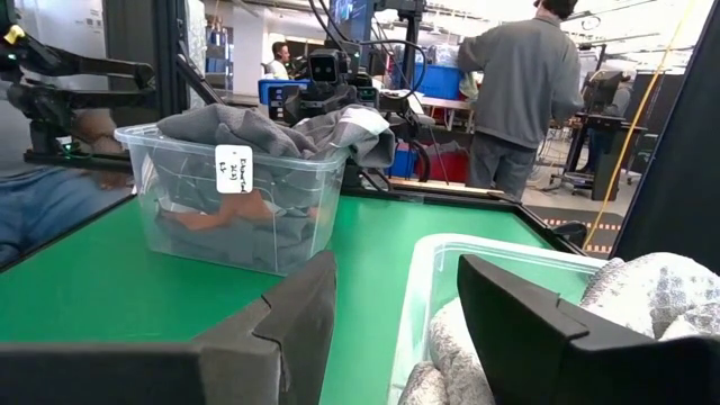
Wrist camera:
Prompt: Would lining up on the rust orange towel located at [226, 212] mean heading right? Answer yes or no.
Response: no

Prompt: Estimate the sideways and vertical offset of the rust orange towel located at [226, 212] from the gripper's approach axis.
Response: Shift 16.3 cm to the left and 10.0 cm down.

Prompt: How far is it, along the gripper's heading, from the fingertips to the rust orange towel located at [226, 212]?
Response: That'd be 29.2 cm.

